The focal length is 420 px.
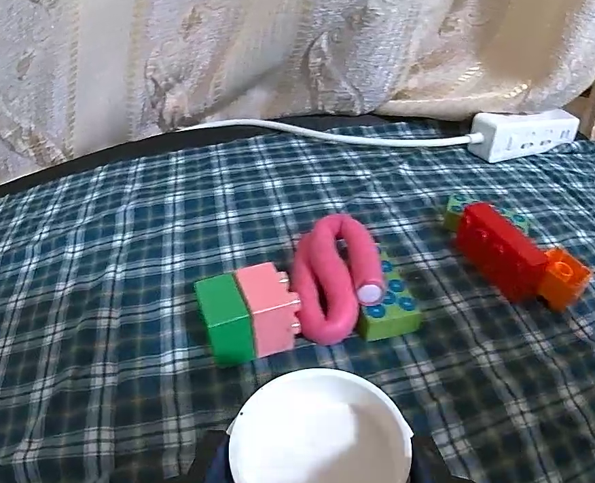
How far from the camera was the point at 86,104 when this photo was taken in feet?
1.23

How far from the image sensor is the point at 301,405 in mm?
113

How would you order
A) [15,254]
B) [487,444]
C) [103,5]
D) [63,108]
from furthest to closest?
[63,108], [103,5], [15,254], [487,444]

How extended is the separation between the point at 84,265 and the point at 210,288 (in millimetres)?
125

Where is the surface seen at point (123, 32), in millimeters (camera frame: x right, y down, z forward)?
(-162, -207, 339)

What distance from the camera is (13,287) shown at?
246 millimetres

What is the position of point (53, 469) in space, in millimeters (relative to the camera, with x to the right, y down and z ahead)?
(-109, 92, 140)

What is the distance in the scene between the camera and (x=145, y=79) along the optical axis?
372 mm

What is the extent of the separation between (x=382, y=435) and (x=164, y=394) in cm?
11.5

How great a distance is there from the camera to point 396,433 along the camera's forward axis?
4.07 inches

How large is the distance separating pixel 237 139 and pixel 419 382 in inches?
12.07

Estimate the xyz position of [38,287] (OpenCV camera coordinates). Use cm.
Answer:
(-17.5, 2.2, 24.4)

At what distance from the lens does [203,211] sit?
30.4cm

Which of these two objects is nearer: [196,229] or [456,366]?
[456,366]

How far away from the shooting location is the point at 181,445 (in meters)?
0.16

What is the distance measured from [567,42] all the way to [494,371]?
0.34 meters

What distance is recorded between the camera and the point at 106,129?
1.307ft

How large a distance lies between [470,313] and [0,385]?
10.57 inches

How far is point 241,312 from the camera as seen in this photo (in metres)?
0.18

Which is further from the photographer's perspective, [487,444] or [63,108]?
[63,108]

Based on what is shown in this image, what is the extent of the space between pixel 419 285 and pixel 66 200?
303 mm

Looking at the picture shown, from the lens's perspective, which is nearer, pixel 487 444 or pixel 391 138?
pixel 487 444

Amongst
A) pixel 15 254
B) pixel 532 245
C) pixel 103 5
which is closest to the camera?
pixel 532 245
